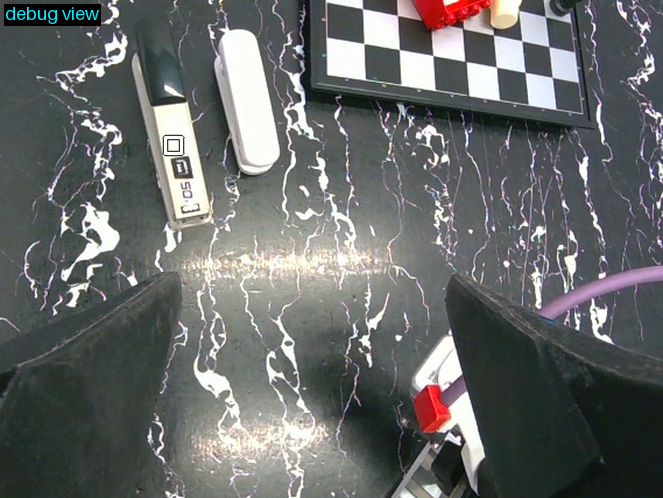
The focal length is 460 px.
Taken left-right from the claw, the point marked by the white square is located 4.0 inches left.
